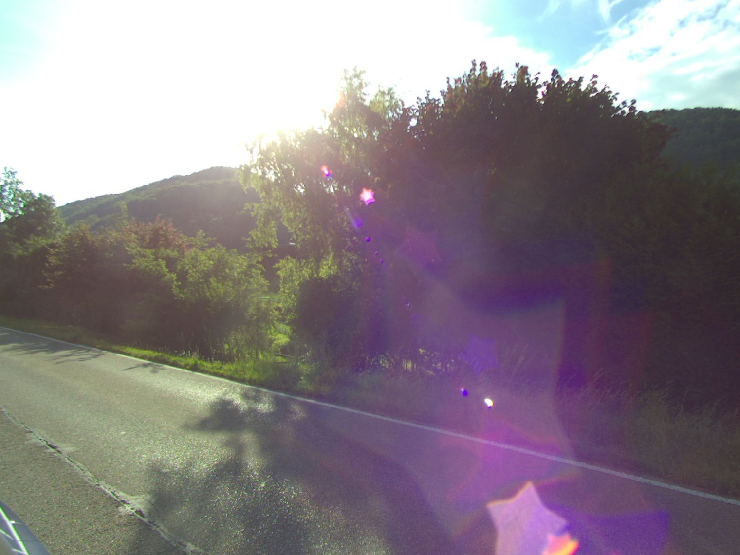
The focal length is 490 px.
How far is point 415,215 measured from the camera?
10.5m

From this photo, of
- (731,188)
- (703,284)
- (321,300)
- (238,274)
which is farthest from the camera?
(238,274)

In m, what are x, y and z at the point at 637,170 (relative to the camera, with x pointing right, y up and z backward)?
(4.95, 1.92, -8.77)

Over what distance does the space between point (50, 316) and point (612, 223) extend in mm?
30815

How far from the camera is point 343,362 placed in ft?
45.0

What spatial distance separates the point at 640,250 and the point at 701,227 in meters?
0.94

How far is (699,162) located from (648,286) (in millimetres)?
2256

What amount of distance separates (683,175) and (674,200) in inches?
18.5

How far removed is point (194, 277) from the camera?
58.0ft

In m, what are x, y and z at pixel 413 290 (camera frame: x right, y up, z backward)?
(0.96, -0.28, -10.58)

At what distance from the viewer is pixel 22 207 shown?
52577 millimetres

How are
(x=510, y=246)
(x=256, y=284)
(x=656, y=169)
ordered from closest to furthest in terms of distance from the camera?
(x=656, y=169), (x=510, y=246), (x=256, y=284)

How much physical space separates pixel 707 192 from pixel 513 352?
435 cm

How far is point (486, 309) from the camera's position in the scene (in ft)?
31.1

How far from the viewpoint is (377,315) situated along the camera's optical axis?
38.7 ft

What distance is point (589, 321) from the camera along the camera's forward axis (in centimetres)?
874

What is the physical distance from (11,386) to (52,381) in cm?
53

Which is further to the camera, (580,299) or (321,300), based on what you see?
(321,300)

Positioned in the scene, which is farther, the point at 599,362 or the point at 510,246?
the point at 510,246

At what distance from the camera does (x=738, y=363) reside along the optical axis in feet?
24.1

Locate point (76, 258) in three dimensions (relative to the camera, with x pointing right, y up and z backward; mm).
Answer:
(-12003, 765, -20458)

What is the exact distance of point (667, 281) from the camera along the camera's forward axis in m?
7.64

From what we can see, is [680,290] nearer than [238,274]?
Yes
